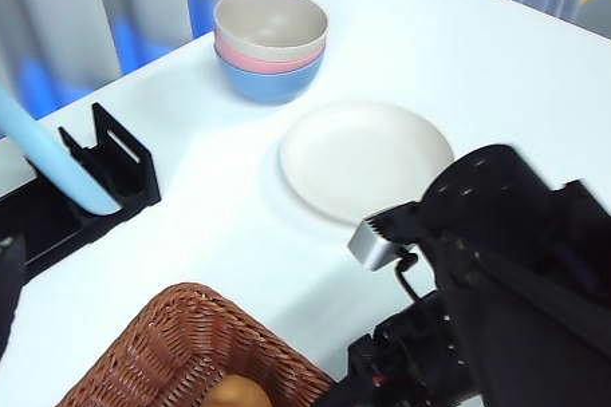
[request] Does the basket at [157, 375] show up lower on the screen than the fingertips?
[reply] yes
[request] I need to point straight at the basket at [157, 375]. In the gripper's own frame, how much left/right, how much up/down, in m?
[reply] 0.06 left, then 0.30 down
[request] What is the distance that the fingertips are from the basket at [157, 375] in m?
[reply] 0.42
